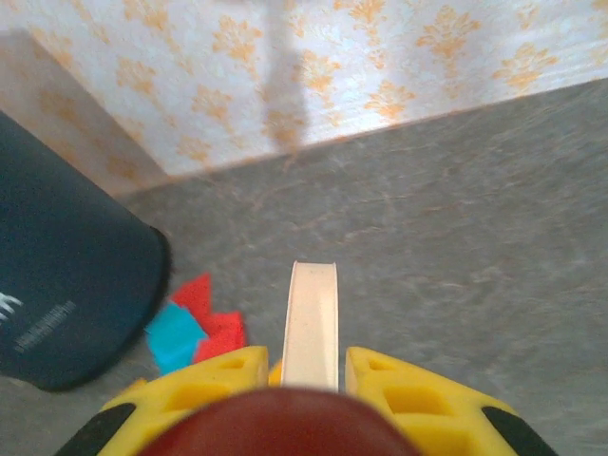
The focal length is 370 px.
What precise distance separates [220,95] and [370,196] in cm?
22.5

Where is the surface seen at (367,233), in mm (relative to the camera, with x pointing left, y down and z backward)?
(-62, 9, -392)

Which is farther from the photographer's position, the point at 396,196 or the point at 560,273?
the point at 396,196

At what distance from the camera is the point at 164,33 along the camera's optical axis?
40.3cm

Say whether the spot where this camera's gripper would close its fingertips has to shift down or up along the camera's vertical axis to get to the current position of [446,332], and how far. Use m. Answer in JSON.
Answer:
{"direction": "down", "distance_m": 0.054}

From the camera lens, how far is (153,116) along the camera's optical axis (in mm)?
499

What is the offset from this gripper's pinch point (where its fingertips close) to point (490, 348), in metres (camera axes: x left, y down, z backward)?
(-0.142, 0.061, -0.194)

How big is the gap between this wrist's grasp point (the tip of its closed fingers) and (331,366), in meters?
0.07

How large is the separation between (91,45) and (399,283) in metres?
0.43

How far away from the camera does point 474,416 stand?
0.203ft

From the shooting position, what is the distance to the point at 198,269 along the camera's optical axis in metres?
0.45

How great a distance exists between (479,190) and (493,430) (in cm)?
35.0

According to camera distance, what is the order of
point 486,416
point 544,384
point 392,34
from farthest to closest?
1. point 392,34
2. point 544,384
3. point 486,416

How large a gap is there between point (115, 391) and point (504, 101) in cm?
54.2

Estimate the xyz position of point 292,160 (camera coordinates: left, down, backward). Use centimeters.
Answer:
(2.1, -8.8, -50.5)

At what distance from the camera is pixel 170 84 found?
1.493 feet

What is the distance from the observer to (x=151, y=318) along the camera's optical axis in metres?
0.43

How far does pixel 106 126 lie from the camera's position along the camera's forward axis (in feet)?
1.72

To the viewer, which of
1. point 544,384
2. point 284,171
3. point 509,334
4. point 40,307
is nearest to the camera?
point 544,384

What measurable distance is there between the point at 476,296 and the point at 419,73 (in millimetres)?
250

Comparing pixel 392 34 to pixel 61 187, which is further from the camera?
pixel 392 34

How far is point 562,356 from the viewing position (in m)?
0.27

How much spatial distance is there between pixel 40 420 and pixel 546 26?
2.215ft

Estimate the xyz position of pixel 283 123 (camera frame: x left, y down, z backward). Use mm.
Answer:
(32, -133, -489)

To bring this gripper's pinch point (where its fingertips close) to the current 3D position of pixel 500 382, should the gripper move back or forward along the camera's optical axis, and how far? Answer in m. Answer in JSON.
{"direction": "forward", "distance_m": 0.179}

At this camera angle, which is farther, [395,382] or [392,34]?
[392,34]

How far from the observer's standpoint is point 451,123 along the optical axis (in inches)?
17.13
